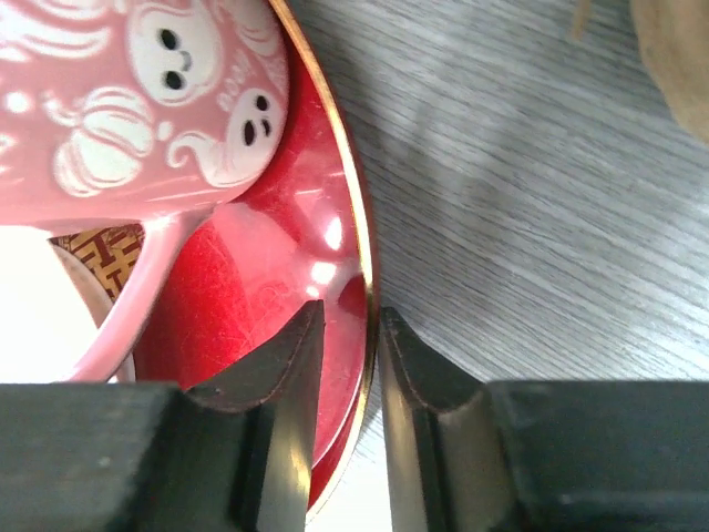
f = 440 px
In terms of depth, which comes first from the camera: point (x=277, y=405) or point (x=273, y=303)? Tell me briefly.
The nearer one is point (x=277, y=405).
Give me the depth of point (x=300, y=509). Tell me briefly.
Roughly 105 mm.
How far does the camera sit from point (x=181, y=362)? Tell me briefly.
About 192 mm.
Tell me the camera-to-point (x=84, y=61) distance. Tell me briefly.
Close to 81 mm.
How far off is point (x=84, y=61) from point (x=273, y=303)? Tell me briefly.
103 mm or so.
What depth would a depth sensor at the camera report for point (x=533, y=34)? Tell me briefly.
I'd say 112 mm.
